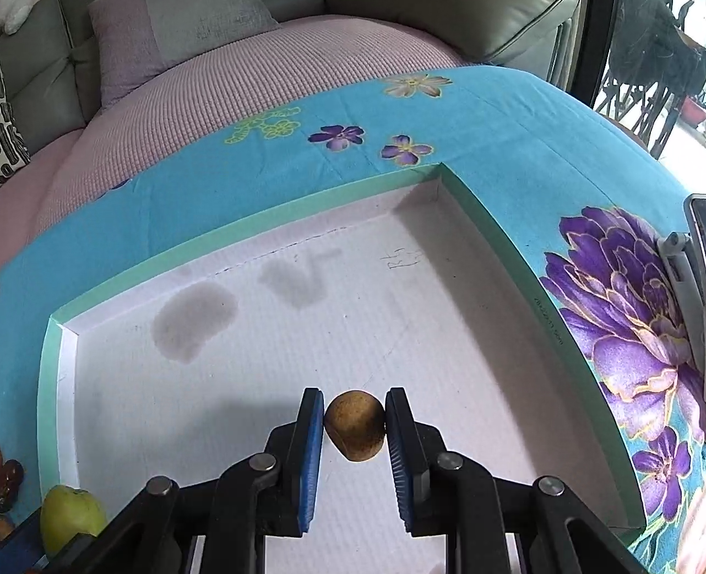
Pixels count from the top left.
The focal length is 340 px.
what depth is the surface at (451, 237) at Maybe 203 millimeters.
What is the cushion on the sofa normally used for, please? Resting or leaning on comfortably
Tell me the distance from the viewpoint to the surface at (226, 483). About 66 millimeters from the camera.
Checking: how far is the small brown fruit at (355, 424) from my camera right now? It's 110 millimeters away.
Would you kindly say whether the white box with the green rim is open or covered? The box is open at the top.
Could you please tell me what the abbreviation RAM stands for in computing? Random access memory
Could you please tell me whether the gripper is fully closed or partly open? The gripper is partly open, with its jaws closed around a small round brown object.
